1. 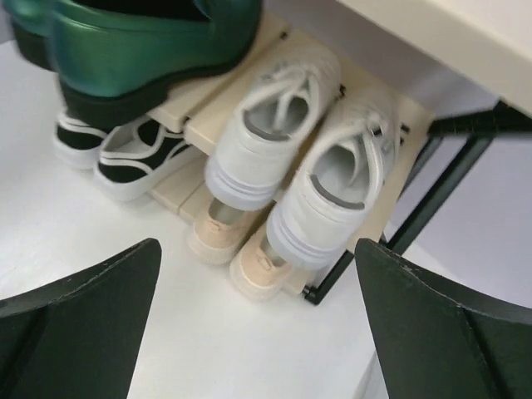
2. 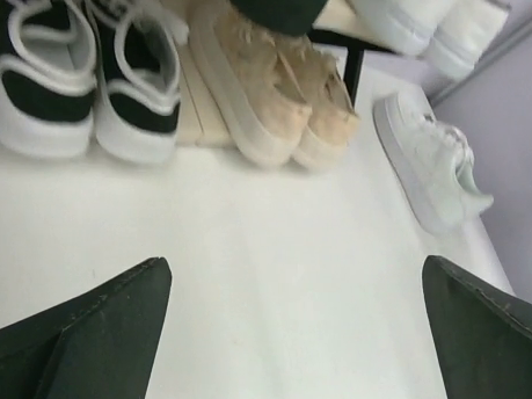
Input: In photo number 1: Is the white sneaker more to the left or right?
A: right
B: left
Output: A
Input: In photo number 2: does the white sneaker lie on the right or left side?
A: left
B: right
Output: B
